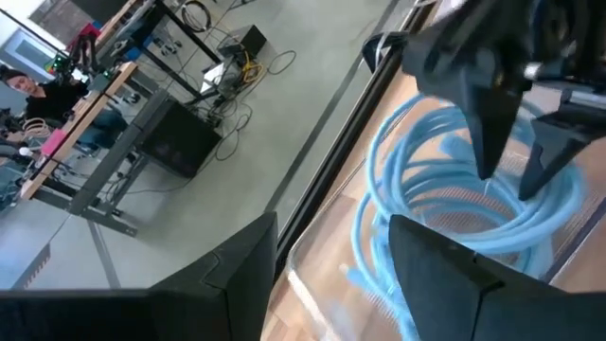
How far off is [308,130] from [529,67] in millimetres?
2026

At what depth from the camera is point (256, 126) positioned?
102.22 inches

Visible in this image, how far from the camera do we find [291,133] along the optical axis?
225.8 cm

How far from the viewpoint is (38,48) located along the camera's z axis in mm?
3478

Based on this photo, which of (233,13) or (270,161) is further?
(233,13)

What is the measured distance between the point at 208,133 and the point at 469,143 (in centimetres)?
262.5

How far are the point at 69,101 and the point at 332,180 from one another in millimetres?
3553

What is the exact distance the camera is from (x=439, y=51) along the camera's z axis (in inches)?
6.53

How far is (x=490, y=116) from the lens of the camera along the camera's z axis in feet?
0.719

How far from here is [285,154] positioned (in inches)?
85.11

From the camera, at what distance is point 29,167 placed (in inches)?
96.70

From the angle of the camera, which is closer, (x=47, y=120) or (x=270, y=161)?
(x=270, y=161)

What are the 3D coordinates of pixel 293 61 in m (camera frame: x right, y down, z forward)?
(-0.117, -1.050, 2.851)

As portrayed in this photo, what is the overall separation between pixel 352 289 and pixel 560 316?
310 mm

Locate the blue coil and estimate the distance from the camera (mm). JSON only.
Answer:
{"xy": [492, 205], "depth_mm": 278}

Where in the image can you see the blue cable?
[416, 198]

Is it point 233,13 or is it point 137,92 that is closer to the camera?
point 137,92

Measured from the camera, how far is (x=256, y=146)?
2422mm

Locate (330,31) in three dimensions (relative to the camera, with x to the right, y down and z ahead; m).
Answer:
(0.226, -1.267, 2.723)
